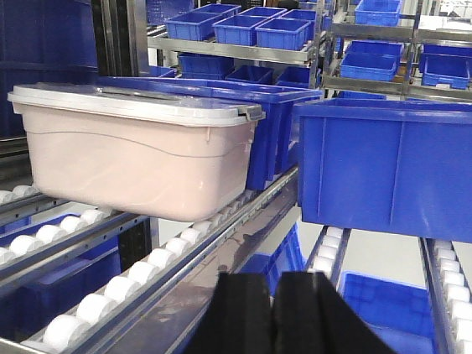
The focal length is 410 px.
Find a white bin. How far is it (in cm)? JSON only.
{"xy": [135, 151], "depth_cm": 50.6}
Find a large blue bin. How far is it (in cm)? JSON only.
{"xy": [415, 168], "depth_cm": 54.3}
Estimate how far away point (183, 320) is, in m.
0.315
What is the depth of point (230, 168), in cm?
54.9
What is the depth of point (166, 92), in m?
0.625
